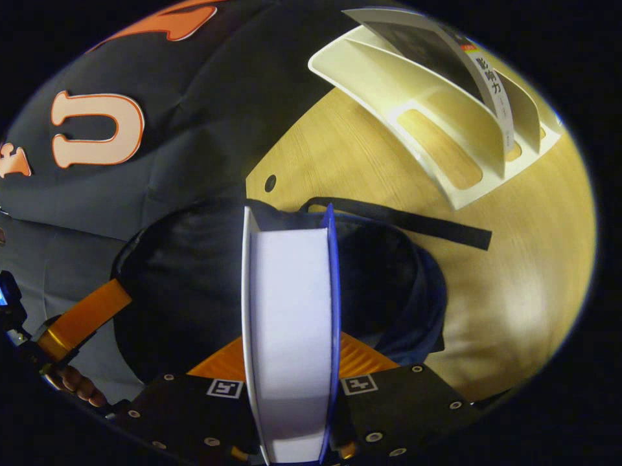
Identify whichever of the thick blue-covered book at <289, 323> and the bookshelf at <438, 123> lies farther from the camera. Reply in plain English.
Between the thick blue-covered book at <289, 323> and the bookshelf at <438, 123>, the one lying at greater depth is the bookshelf.
